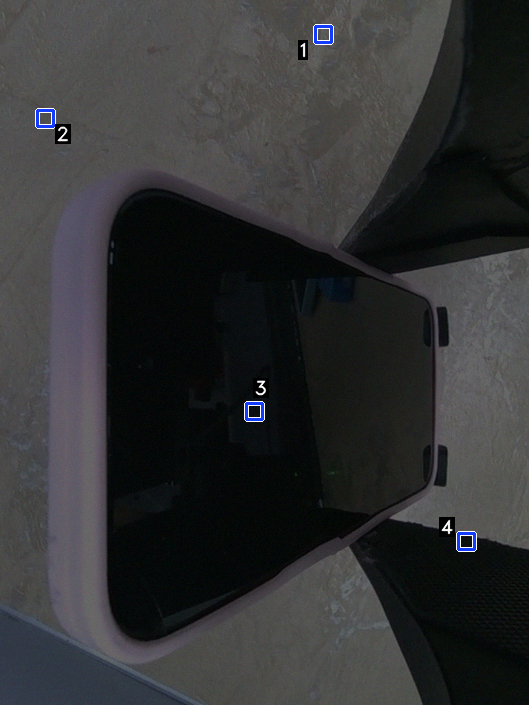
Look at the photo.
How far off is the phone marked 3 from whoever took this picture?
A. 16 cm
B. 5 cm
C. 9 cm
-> C
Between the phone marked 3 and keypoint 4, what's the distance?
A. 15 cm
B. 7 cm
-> B
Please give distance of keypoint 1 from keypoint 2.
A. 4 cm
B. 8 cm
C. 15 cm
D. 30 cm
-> C
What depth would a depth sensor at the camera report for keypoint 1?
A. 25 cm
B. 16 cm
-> A
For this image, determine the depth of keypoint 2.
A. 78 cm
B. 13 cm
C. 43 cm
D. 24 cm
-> D
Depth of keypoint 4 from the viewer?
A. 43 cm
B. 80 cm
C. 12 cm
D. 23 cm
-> C
